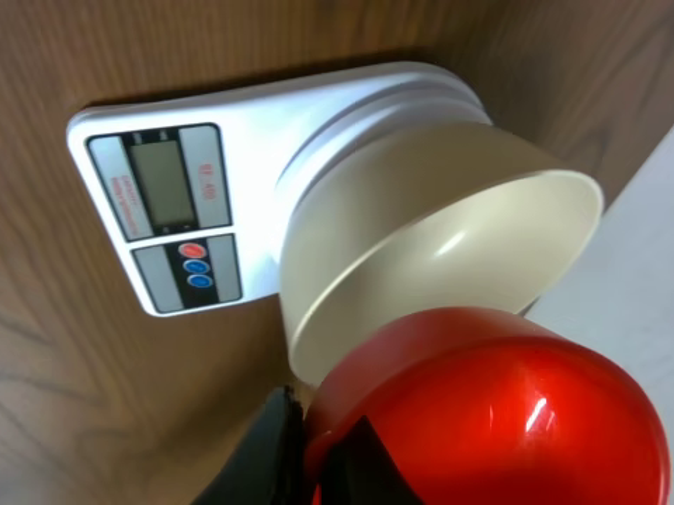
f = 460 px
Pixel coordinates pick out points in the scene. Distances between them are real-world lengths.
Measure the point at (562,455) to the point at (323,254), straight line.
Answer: 10.4cm
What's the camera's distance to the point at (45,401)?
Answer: 33.7cm
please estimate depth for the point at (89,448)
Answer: 42.9cm
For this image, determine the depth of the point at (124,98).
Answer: 18.7cm
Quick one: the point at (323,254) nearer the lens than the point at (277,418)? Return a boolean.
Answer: false
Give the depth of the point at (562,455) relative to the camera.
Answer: 11.0cm
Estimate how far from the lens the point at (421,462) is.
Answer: 10.6cm
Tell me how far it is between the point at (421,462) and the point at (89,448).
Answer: 43.9cm
